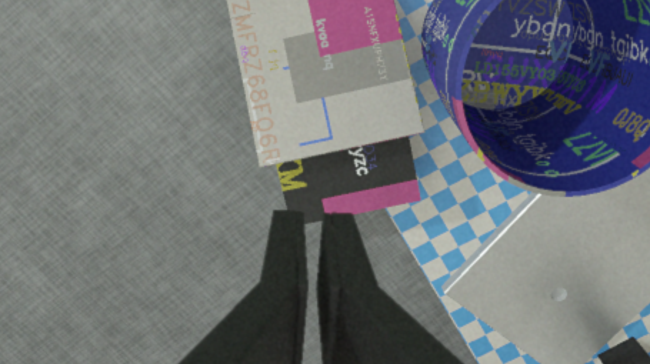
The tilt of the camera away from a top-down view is 22°.
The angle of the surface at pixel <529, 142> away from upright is 4°.
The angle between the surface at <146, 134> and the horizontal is 0°.
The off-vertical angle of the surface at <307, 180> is 90°.
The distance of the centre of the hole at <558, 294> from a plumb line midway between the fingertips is 21.9 cm.
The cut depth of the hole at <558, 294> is 0.5 cm.
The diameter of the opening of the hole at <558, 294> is 1.0 cm.
